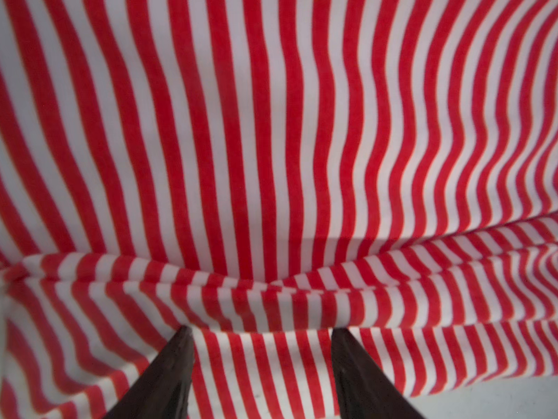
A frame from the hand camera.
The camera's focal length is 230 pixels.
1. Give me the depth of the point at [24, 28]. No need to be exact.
I'd estimate 6 centimetres.
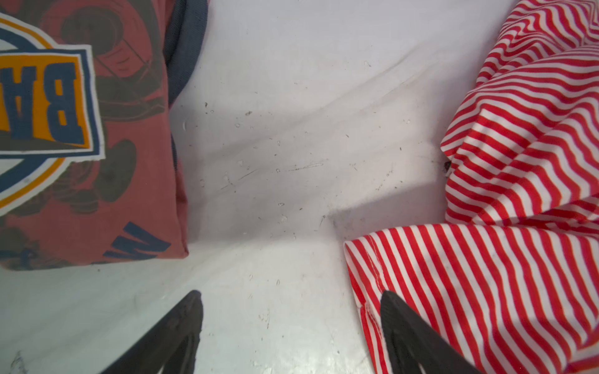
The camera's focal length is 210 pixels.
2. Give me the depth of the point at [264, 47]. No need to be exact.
I'd estimate 19 centimetres.
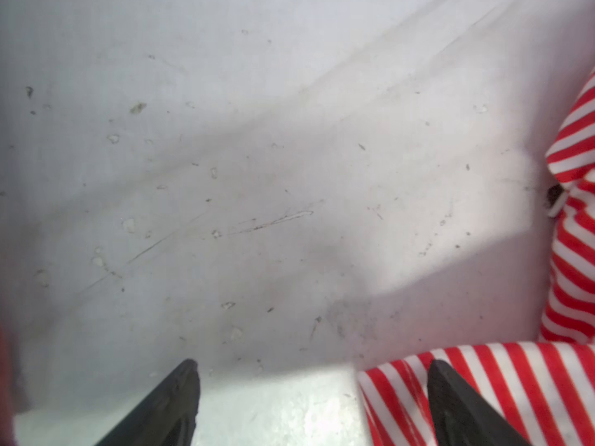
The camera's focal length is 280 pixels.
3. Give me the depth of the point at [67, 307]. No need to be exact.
I'd estimate 11 centimetres.
